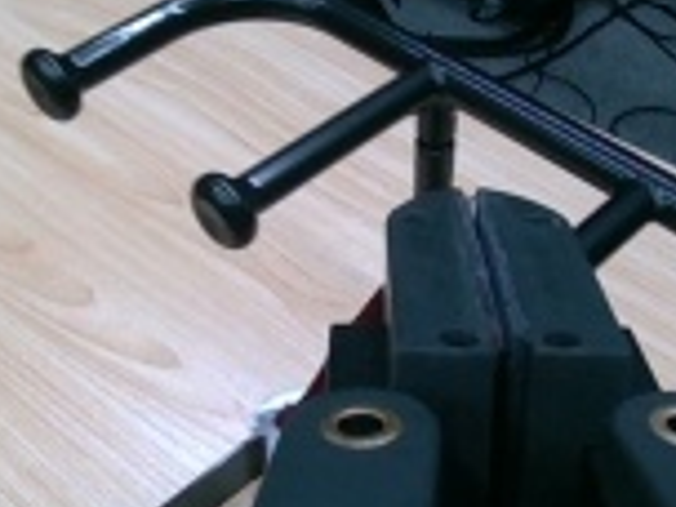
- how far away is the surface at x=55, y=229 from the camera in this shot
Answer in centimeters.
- The surface at x=55, y=229 sits about 41.9 cm away.
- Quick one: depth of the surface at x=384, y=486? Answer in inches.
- About 2.6 in from the camera.
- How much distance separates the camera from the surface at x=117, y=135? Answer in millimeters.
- Somewhere near 465 mm.
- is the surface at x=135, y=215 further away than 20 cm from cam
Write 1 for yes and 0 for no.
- 1
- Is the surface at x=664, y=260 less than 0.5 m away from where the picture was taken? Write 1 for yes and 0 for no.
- 1
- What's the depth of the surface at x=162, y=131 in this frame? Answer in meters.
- The camera is 0.467 m from the surface at x=162, y=131.
